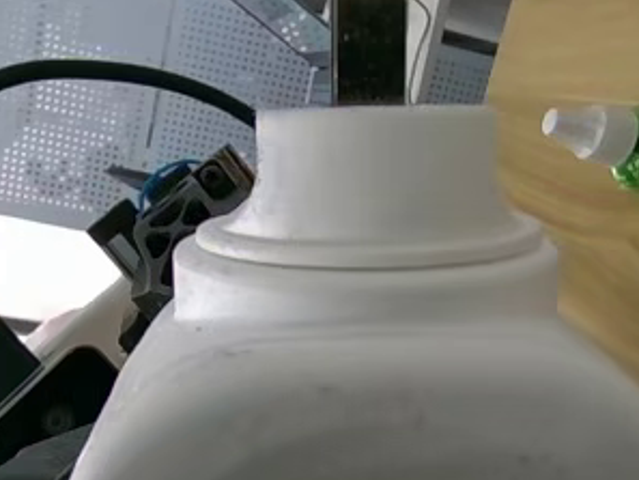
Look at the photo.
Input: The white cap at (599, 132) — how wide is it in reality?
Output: Something like 0.027 m.
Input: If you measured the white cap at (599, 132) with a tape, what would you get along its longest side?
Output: It comes to about 0.044 m.
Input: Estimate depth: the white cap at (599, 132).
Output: I'd say 0.427 m.
